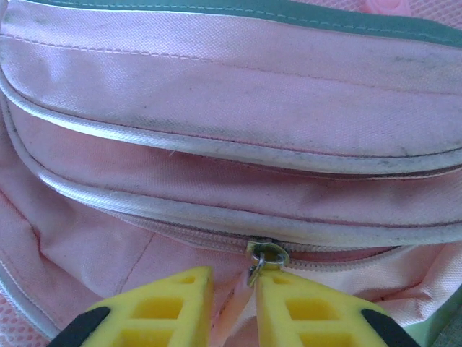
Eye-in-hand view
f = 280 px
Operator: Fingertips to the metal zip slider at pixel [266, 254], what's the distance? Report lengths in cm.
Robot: 1.3 centimetres
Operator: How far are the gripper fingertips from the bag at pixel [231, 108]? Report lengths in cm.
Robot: 5.0 centimetres
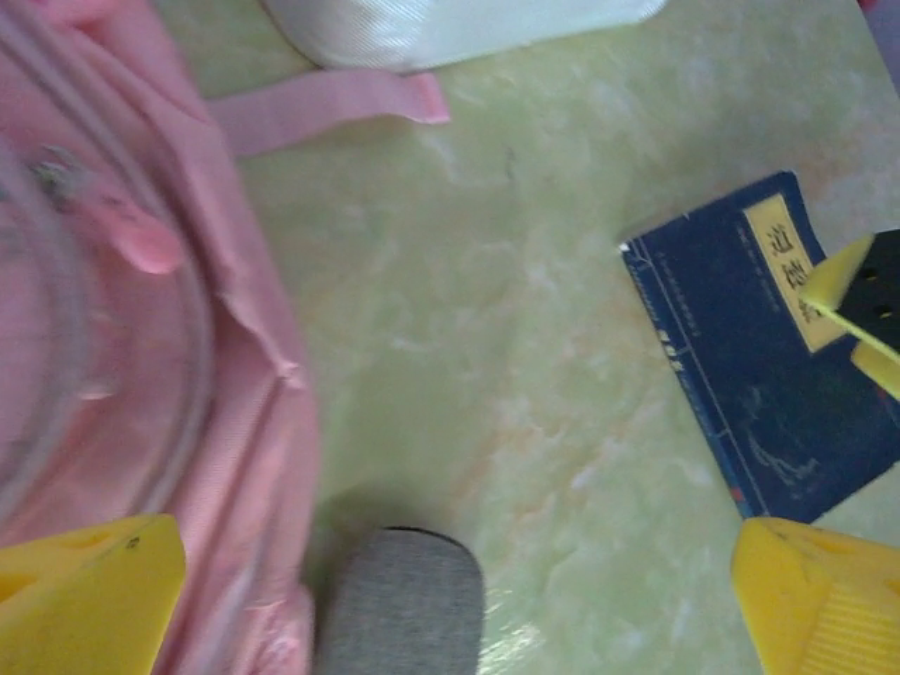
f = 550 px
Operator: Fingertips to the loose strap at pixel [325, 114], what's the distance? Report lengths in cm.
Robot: 20.6 centimetres
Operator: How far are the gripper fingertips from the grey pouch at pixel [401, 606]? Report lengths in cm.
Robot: 11.9 centimetres
